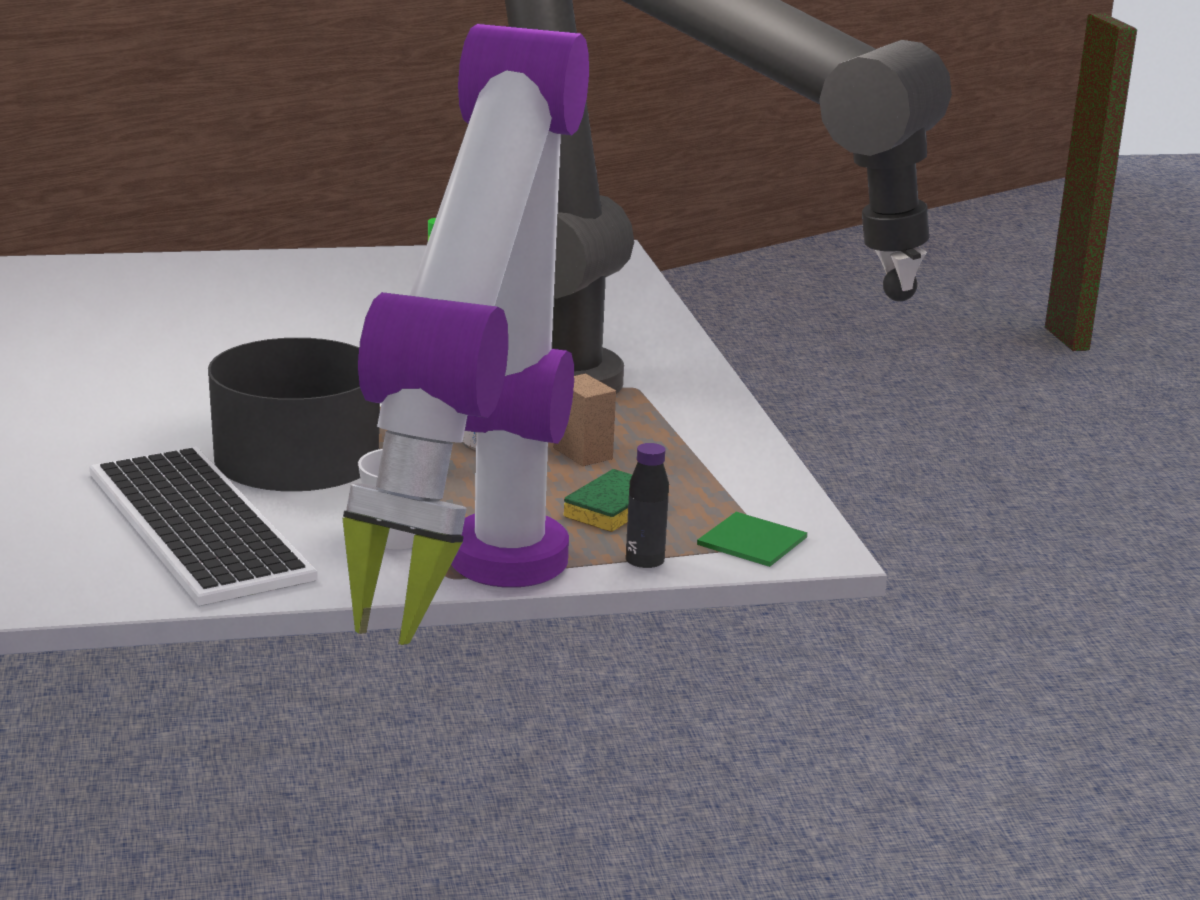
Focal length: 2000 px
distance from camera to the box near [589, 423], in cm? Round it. 237 centimeters
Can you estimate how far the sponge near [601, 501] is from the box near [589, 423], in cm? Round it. 16 centimeters
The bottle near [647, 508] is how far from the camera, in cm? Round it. 212 centimeters
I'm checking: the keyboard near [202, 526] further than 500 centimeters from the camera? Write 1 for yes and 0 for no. 0
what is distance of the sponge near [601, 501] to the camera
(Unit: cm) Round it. 224 centimeters
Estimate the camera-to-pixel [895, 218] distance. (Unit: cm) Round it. 225 centimeters
